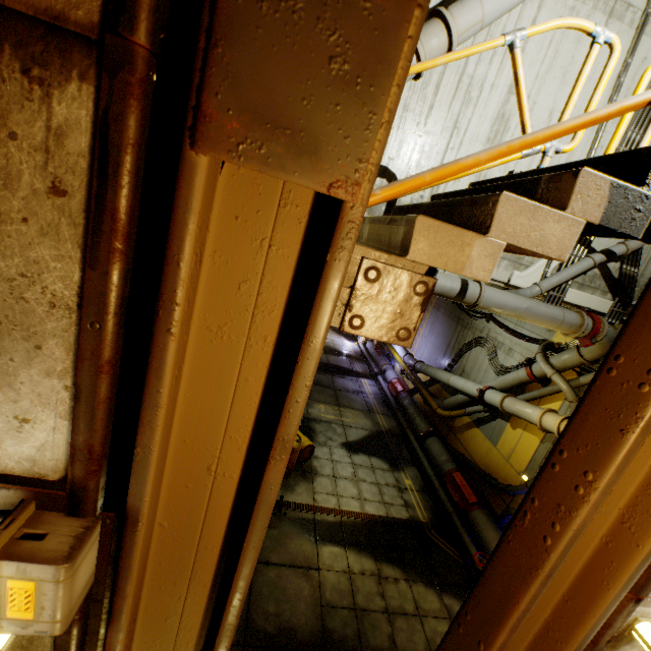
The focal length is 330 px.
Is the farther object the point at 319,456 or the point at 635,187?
the point at 319,456

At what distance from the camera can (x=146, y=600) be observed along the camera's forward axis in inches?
59.3

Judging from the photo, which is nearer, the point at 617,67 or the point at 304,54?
the point at 304,54

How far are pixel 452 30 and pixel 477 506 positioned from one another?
11.4m

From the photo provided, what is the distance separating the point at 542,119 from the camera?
6.26 metres

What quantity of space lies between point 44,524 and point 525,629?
2440mm

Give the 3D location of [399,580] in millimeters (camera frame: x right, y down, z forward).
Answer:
(1763, 6091, 7781)

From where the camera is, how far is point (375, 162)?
0.86 m

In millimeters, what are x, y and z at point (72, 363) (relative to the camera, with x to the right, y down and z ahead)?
(-805, 121, 1036)

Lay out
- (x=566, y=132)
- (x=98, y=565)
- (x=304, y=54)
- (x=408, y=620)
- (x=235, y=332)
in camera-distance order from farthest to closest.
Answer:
(x=408, y=620)
(x=566, y=132)
(x=98, y=565)
(x=235, y=332)
(x=304, y=54)

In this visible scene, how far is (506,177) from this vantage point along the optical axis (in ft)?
9.83

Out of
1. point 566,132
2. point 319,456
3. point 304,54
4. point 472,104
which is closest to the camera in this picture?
point 304,54

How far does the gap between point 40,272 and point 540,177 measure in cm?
254

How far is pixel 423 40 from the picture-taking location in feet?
15.2

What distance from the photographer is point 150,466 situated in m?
1.09

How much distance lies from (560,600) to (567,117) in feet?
13.5

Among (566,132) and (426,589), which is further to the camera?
(426,589)

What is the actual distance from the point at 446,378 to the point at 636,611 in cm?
1156

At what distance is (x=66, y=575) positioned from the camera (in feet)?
3.34

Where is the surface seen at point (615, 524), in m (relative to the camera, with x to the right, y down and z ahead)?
(1.42, 0.97, 1.60)

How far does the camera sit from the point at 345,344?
23.4 m

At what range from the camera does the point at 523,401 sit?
922 cm

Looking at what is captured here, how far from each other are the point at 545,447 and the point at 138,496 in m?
11.2
